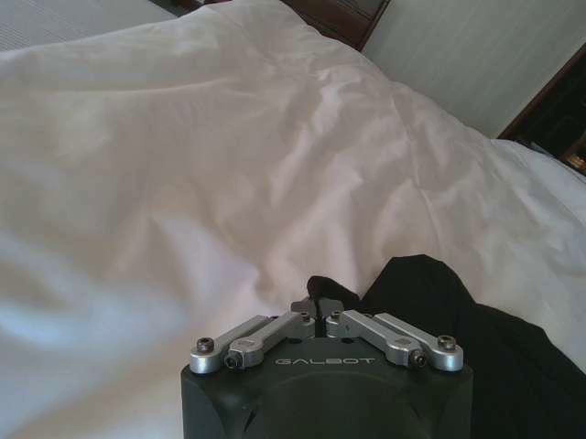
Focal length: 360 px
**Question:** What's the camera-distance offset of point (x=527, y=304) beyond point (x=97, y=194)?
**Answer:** ~21.1cm.

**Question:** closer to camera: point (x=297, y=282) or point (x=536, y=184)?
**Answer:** Point (x=297, y=282).

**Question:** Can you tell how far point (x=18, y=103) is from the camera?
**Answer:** ~24.3cm.

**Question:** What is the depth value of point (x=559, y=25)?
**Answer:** ~274.4cm.

